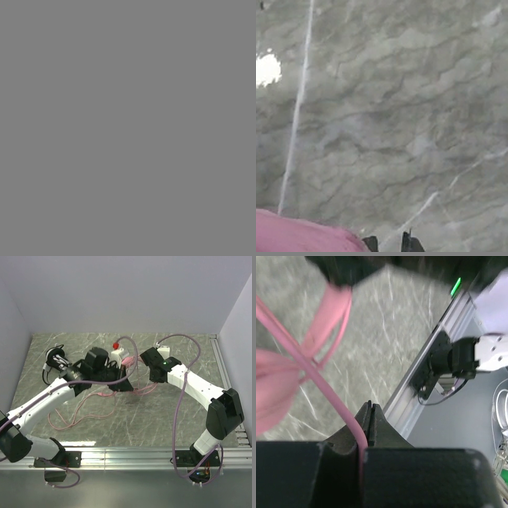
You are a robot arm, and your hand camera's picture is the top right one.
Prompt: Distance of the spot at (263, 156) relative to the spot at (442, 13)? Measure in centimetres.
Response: 12.3 centimetres

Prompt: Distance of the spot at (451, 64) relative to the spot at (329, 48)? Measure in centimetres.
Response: 6.6 centimetres

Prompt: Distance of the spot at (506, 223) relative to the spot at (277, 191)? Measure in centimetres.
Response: 13.2 centimetres

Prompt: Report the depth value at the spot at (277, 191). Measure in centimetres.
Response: 27.0 centimetres

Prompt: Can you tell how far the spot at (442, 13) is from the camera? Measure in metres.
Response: 0.265 metres

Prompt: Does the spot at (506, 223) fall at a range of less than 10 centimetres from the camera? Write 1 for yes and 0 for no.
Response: 0

